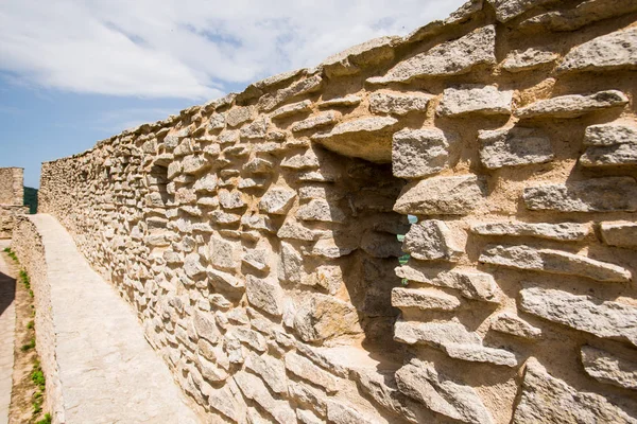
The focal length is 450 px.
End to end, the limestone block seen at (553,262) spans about 38.0 cm.
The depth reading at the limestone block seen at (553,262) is 113.5 cm.
